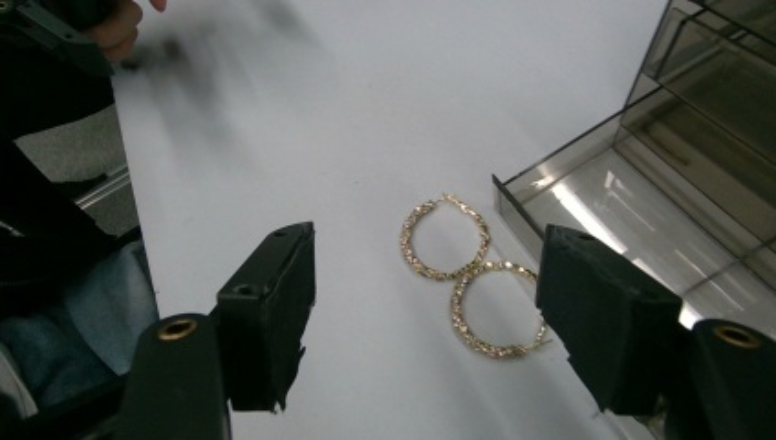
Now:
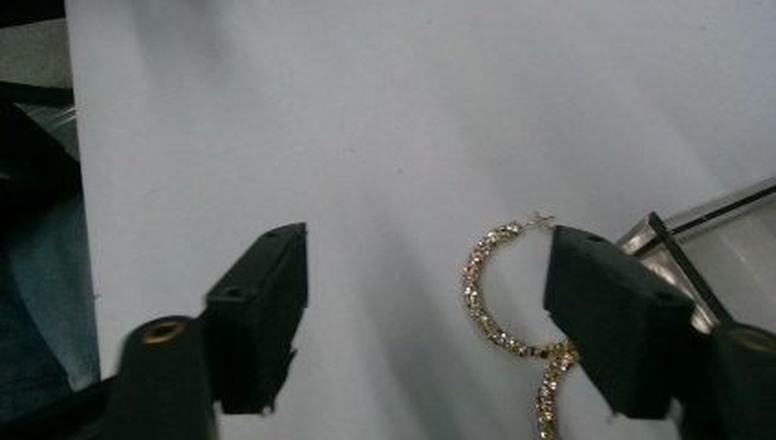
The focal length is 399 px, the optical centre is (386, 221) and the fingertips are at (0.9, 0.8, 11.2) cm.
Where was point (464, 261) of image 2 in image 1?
[400, 228]
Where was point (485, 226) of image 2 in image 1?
[412, 206]
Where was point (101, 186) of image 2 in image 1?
[153, 222]
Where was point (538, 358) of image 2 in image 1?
[451, 279]
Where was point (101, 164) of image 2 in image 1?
[151, 207]
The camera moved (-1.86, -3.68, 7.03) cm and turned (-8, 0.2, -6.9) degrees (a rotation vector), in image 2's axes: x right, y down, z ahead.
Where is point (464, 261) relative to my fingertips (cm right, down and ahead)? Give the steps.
In image 1: (400, 228)
Lens distortion: small
With the camera's turn undone = (400, 228) rotated by (8, -0.2, 6.9) degrees = (401, 174)
Disparity in y = 174 - 261 = -87 px
Pixels from centre = 174 - 221 = -47 px
Depth = (focal length * move down - pixels from centre * move ahead) / disparity = (399 * (-3.68) - (-47) * 7.03) / (-87) = (-1468.32 - (-330.41)) / (-87) = -1137.91 / (-87) = 13.1 cm
Right of the camera = (x - centre x) * depth / focal length = (464 - 386) * 13.1 / 399 = 2.6 cm
Down from the camera = (y - centre y) * depth / focal length = (261 - 221) * 13.1 / 399 = 1.3 cm
From the fingertips = (right, down, depth) - fingertips = (2.6, 1.3, 13.1) - (0.9, 0.8, 11.2) = (1.7, 0.5, 1.9) cm
If I closed now, would that point be between the fingertips? no
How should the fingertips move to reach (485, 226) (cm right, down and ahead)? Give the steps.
In image 1: (412, 206)
Lens distortion: small
With the camera's turn undone = (412, 206) rotated by (8, -0.2, 6.9) degrees = (416, 153)
Disparity in y = 153 - 226 = -73 px
Pixels from centre = 153 - 221 = -68 px
Depth = (focal length * move down - pixels from centre * move ahead) / disparity = (399 * (-3.68) - (-68) * 7.03) / (-73) = (-1468.32 - (-478.04)) / (-73) = -990.28 / (-73) = 13.6 cm
Right of the camera = (x - centre x) * depth / focal length = (485 - 386) * 13.6 / 399 = 3.4 cm
Down from the camera = (y - centre y) * depth / focal length = (226 - 221) * 13.6 / 399 = 0.2 cm
From the fingertips = (right, down, depth) - fingertips = (3.4, 0.2, 13.6) - (0.9, 0.8, 11.2) = (2.5, -0.6, 2.4) cm
If I closed now, would that point be between the fingertips? no
